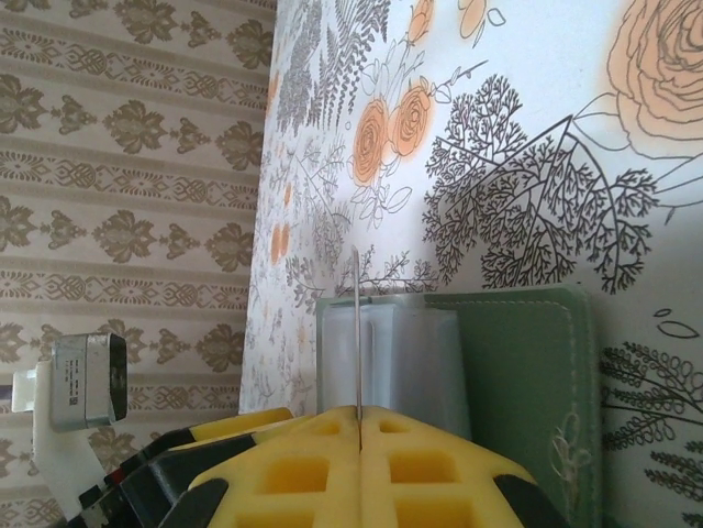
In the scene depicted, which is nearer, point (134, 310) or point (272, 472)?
point (272, 472)

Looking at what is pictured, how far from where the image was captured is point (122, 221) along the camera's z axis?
0.550 meters

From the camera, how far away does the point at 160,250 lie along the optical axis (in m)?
0.568

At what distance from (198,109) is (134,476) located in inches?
20.72

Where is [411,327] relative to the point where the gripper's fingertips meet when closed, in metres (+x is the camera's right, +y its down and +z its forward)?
(0.015, -0.017, 0.032)

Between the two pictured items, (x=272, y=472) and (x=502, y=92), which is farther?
(x=502, y=92)

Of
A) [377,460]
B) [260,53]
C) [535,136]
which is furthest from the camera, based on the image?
[260,53]

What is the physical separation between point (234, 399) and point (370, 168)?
509 mm

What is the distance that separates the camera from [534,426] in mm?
91

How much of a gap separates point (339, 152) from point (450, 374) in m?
0.165

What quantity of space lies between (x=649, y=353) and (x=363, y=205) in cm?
14.5

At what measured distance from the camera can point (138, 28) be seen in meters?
0.542

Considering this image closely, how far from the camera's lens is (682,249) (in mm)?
70

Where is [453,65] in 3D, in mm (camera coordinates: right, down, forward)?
(32, -65, 140)

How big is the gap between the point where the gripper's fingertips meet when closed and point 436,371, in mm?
28

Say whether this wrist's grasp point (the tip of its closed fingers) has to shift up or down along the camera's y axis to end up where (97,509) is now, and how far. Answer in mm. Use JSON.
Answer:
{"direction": "down", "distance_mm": 59}

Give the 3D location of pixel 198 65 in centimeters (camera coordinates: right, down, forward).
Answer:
(-21.0, -26.5, 57.0)

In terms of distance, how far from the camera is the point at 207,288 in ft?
1.938

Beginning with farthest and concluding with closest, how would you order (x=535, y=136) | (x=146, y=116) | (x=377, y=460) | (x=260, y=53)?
(x=260, y=53)
(x=146, y=116)
(x=535, y=136)
(x=377, y=460)

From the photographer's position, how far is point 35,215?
51.6cm

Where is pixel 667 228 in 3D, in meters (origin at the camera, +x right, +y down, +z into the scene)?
(0.053, -0.006, 0.072)

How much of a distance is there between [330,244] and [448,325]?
140mm

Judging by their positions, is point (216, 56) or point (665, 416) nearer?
point (665, 416)

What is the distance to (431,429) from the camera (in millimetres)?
78

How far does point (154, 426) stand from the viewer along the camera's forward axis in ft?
1.892

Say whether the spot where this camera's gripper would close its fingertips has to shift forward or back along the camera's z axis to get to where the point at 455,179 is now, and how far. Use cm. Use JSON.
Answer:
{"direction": "forward", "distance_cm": 4.0}

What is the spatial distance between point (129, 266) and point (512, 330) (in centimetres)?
56.4
